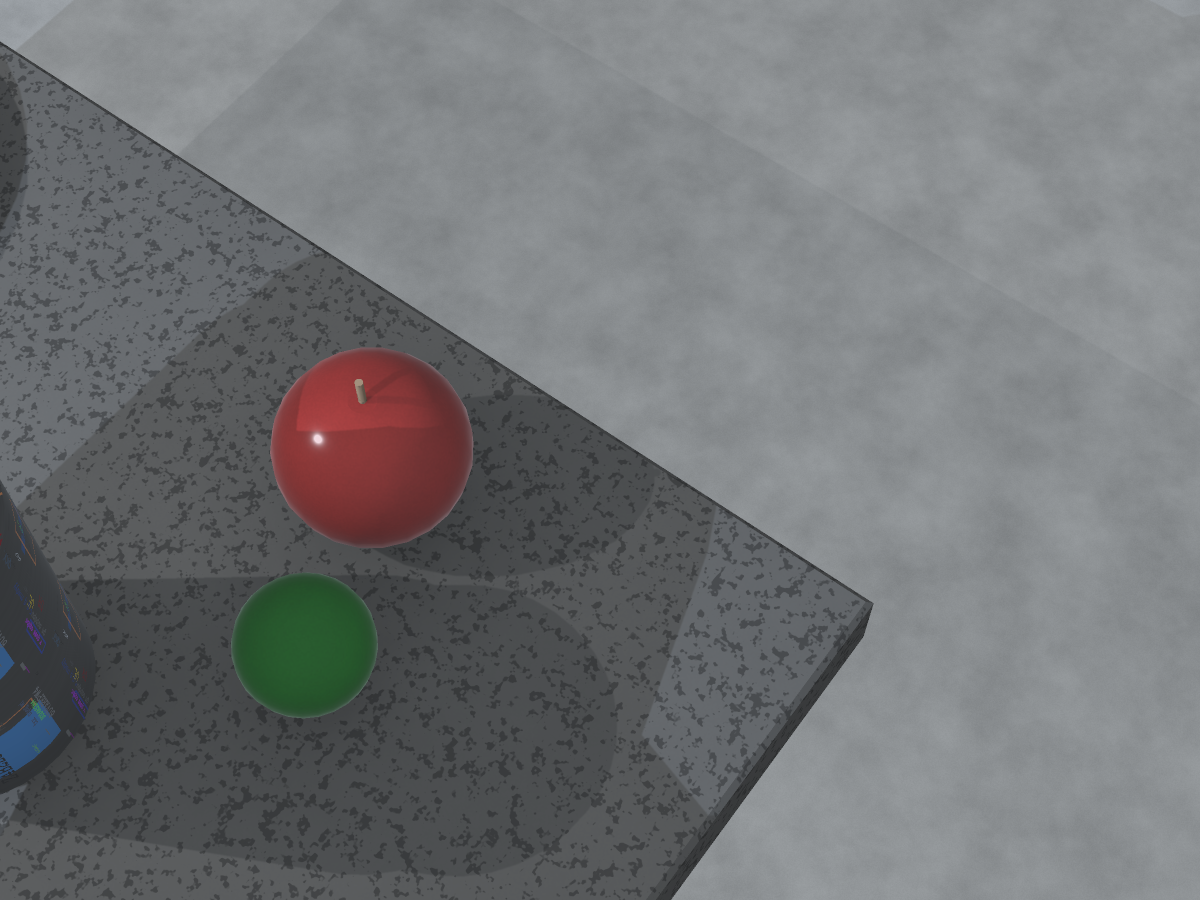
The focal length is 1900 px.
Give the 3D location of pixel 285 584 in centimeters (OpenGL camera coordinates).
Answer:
(-9.1, -3.9, -55.0)

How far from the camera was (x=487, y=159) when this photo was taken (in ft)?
5.178

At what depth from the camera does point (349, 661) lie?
0.545 meters

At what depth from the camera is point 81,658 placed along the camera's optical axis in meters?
0.556

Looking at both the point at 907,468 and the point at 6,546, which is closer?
the point at 6,546

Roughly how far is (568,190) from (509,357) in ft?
0.552

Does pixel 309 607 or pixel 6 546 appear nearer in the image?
pixel 6 546

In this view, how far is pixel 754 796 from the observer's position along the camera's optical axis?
4.298 ft

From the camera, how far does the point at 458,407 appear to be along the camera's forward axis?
57.6 centimetres

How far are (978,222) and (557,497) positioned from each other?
39.89 inches

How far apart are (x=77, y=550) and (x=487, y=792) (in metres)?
0.154

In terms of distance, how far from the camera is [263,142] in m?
1.587

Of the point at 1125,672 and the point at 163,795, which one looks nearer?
the point at 163,795

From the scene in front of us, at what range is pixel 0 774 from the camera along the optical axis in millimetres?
543

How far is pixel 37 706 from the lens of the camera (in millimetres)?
532

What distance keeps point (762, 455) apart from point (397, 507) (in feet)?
2.950

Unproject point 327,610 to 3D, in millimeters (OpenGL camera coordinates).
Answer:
(-78, -46, -544)
